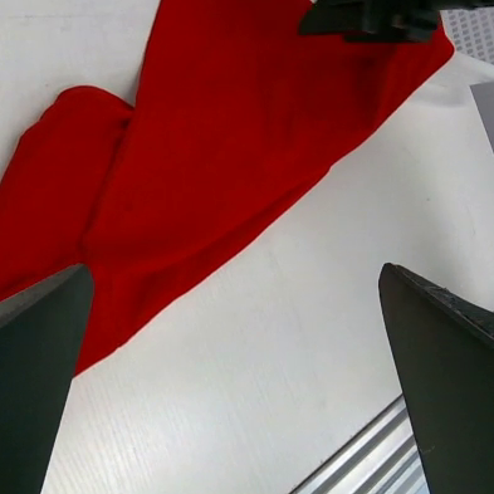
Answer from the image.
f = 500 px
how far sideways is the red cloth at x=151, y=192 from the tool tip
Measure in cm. Roughly 7.0 cm to the left for the red cloth.
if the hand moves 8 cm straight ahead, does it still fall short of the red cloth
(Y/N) Y
